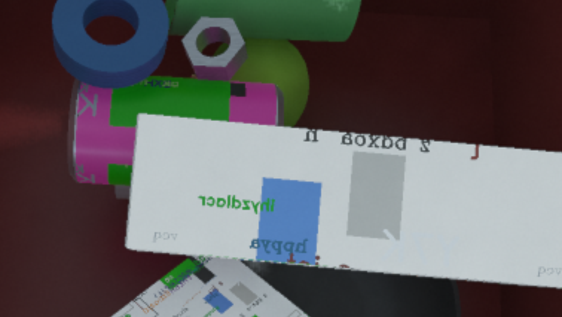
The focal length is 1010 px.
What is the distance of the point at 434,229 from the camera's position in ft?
1.42

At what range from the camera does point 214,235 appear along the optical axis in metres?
0.42

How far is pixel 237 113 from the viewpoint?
57.2 cm

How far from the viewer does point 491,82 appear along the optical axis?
757 mm

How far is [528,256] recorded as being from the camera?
43.6 centimetres

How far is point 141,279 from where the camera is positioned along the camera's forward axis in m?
0.68
